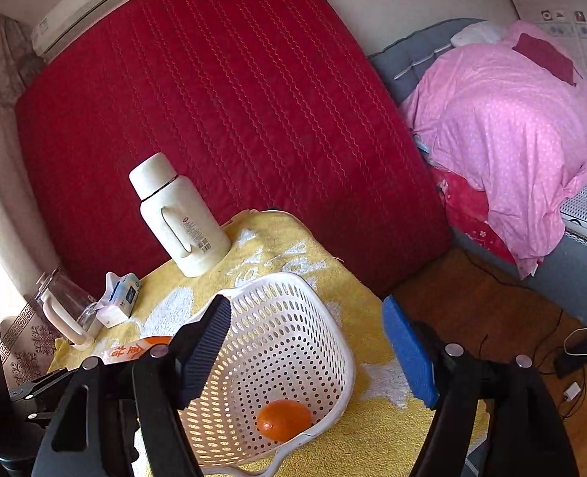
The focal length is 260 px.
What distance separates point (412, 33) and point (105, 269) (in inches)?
85.77

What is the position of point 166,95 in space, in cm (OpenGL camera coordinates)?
(-53.9, 59.1, -86.9)

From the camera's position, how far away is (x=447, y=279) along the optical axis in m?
1.02

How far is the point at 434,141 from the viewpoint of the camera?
39.77 inches

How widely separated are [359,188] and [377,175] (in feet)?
0.33

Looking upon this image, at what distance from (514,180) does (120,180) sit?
4.942 feet

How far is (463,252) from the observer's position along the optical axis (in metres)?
1.08

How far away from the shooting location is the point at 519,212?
62.9 centimetres

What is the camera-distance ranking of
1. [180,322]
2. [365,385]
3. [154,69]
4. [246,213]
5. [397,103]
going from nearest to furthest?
[365,385] → [180,322] → [246,213] → [154,69] → [397,103]

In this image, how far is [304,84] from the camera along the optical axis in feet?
3.07

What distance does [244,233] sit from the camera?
1.786ft

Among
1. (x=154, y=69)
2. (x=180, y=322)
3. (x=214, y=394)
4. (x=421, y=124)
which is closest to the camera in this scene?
(x=214, y=394)

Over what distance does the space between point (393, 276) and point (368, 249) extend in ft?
0.63

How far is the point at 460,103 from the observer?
76.7cm

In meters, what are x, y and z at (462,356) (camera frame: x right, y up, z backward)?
(0.057, -0.041, -0.068)

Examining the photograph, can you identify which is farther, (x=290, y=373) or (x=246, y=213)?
(x=246, y=213)

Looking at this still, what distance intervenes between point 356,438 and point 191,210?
1.457ft

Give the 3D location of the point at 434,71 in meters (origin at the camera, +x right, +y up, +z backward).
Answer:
(0.747, 0.892, -1.022)

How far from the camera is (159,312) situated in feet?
1.42

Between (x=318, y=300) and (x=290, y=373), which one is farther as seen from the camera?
(x=290, y=373)

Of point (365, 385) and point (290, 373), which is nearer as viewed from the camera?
point (365, 385)

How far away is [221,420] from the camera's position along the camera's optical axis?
0.647ft

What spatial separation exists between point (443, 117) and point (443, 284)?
29.29 inches
